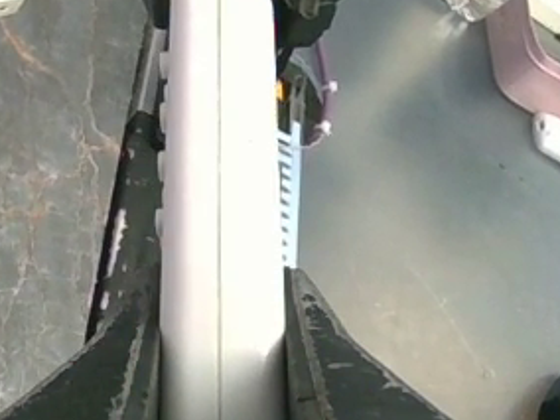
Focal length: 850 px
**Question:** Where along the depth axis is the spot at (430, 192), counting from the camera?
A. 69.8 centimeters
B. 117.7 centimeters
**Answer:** A

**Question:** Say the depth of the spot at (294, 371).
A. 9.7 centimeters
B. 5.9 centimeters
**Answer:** A

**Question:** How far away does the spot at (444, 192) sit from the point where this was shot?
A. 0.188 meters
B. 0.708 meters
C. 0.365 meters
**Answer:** B

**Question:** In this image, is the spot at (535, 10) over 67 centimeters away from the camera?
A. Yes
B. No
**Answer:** A

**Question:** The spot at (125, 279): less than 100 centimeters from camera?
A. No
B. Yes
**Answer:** B

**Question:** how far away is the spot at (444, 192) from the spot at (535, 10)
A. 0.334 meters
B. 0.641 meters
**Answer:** A

